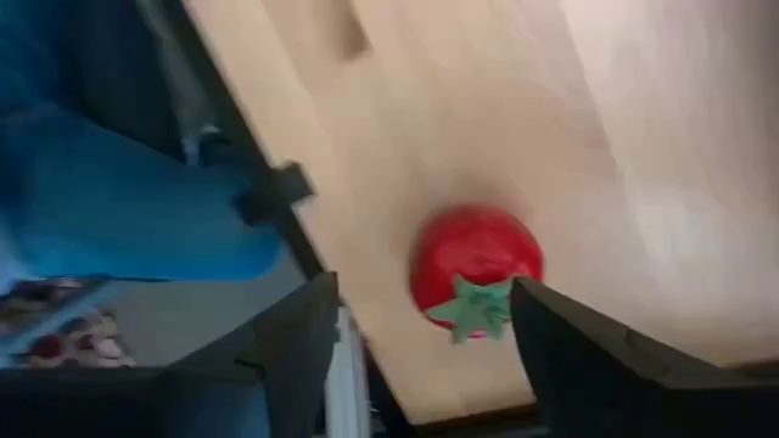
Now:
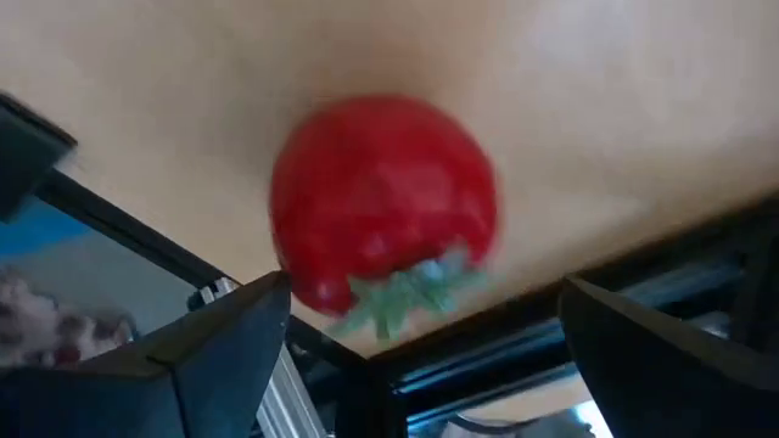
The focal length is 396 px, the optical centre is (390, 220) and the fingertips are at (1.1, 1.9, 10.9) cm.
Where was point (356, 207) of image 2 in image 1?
[466, 246]
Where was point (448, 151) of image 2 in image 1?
[520, 238]
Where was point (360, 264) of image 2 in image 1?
[459, 276]
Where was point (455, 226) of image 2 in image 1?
[515, 273]
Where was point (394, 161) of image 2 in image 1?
[491, 232]
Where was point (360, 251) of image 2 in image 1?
[463, 268]
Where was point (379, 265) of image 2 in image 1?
[469, 278]
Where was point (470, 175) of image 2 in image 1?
[529, 255]
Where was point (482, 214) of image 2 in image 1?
[530, 273]
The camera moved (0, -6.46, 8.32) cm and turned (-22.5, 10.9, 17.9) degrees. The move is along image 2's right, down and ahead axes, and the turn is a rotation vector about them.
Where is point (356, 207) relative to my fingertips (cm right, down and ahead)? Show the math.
Same point in image 1: (466, 246)
Lens distortion: small
With the camera's turn undone = (466, 246) rotated by (22.5, -10.9, -17.9) degrees = (372, 74)
Disparity in y = 74 - 207 = -133 px
Pixels from centre = 74 - 220 = -146 px
Depth = (focal length * move down - pixels from centre * move ahead) / disparity = (396 * (-6.46) - (-146) * 8.32) / (-133) = (-2558.16 - (-1214.72)) / (-133) = -1343.44 / (-133) = 10.1 cm
Right of the camera = (x - centre x) * depth / focal length = (356 - 390) * 10.1 / 396 = -0.9 cm
Down from the camera = (y - centre y) * depth / focal length = (207 - 220) * 10.1 / 396 = -0.3 cm
Offset = (right, down, depth) - fingertips = (-0.9, -0.3, 10.1) - (1.1, 1.9, 10.9) = (-2.0, -2.2, -0.8) cm
Between the fingers? no
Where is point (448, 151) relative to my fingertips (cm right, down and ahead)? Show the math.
Same point in image 1: (520, 238)
Lens distortion: small
With the camera's turn undone = (520, 238) rotated by (22.5, -10.9, -17.9) degrees = (422, 50)
Disparity in y = 50 - 151 = -101 px
Pixels from centre = 50 - 220 = -170 px
Depth = (focal length * move down - pixels from centre * move ahead) / disparity = (396 * (-6.46) - (-170) * 8.32) / (-101) = (-2558.16 - (-1414.4)) / (-101) = -1143.76 / (-101) = 11.3 cm
Right of the camera = (x - centre x) * depth / focal length = (448 - 390) * 11.3 / 396 = 1.7 cm
Down from the camera = (y - centre y) * depth / focal length = (151 - 220) * 11.3 / 396 = -2.0 cm
Offset = (right, down, depth) - fingertips = (1.7, -2.0, 11.3) - (1.1, 1.9, 10.9) = (0.6, -3.9, 0.4) cm
Between the fingers? no
